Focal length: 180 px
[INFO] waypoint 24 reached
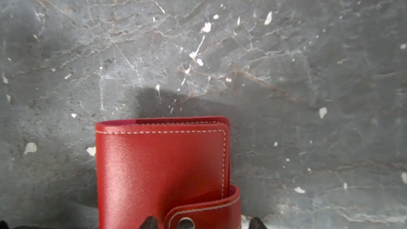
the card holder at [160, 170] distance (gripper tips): 3.4 cm.
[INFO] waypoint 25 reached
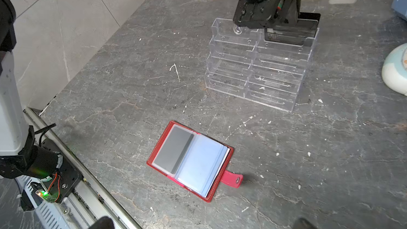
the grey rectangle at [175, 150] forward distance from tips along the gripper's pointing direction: 25.3 cm.
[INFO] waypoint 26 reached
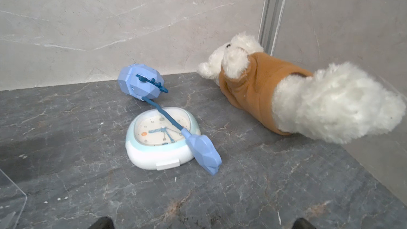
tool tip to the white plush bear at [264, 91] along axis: 17.8 cm.
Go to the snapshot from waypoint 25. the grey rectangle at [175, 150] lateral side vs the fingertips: Left.
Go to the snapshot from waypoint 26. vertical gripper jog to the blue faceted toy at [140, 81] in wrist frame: 0.8 cm up.
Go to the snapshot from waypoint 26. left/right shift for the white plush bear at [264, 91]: 8.6 cm to the right.
